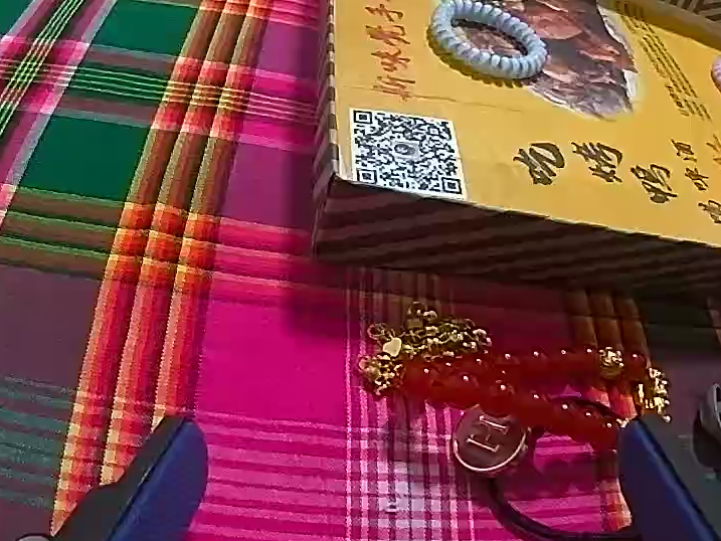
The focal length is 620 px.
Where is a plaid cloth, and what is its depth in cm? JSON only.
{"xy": [62, 245], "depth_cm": 15.6}
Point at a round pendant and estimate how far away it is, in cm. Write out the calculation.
Position in the image: (487, 445)
Edge pixels: (454, 433), (522, 455)
Apparent size = √((522 − 454)² + (455 − 433)²) = 71 px
True size ≈ 1.9 cm
Depth = focal length × true size ÷ apparent size = 620 × 1.9 ÷ 71 = 16.6 cm
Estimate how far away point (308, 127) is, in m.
0.214
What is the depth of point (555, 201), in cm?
22.3
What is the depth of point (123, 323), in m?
0.150
